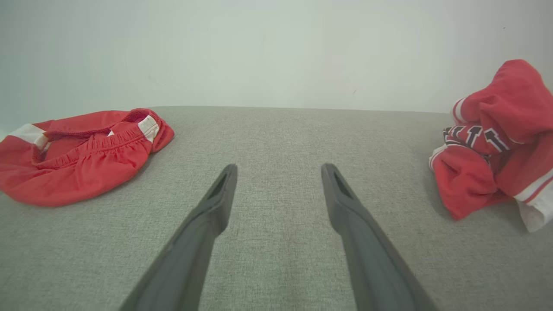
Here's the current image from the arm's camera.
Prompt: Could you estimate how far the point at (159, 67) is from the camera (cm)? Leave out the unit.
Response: 58

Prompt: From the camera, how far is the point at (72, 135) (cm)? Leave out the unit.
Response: 29

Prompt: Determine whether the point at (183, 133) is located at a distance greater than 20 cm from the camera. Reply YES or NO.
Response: YES

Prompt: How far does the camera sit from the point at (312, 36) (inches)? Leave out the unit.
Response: 22

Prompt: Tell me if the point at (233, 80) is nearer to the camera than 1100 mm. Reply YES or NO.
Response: YES

